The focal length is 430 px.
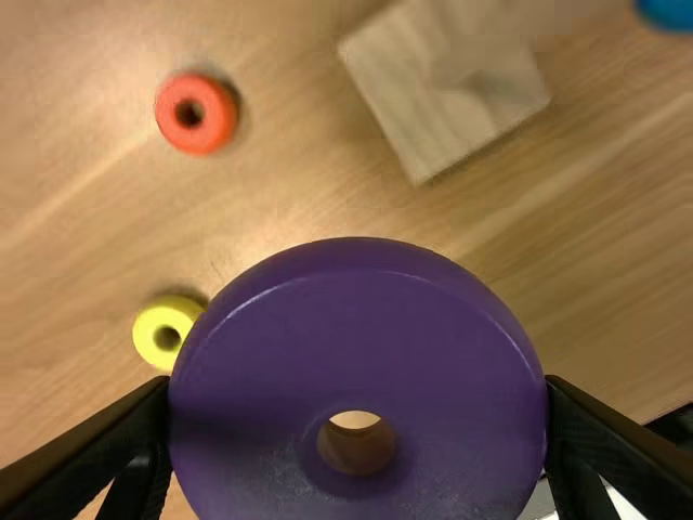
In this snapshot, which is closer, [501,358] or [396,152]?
[501,358]

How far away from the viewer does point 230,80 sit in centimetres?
24.1

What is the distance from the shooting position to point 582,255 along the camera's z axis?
26.3 cm

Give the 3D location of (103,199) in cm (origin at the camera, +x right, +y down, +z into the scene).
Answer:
(-15.3, -3.6, 26.1)

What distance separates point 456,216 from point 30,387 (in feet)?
1.04

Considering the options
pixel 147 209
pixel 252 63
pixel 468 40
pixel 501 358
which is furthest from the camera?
pixel 147 209

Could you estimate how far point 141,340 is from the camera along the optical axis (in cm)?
26.3

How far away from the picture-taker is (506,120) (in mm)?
225

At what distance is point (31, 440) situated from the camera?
1.014 feet

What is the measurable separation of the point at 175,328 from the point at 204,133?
119mm

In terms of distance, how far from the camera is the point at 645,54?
233 mm

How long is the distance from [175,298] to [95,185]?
0.09 meters

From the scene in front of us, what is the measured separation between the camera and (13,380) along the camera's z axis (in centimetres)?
29.6

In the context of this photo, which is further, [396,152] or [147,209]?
[147,209]

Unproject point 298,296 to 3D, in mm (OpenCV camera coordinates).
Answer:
(-9, 7, 73)

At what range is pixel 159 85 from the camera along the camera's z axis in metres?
0.24

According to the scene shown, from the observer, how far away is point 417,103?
0.736 ft

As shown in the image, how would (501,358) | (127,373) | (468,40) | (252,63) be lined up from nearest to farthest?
(501,358) → (468,40) → (252,63) → (127,373)

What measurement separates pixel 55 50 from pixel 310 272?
0.854 ft

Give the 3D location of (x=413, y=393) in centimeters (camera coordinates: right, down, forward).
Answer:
(1.1, 2.5, 7.7)

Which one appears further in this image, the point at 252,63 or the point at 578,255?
the point at 578,255

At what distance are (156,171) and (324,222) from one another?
10.6 centimetres

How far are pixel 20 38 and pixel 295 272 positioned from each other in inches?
10.71
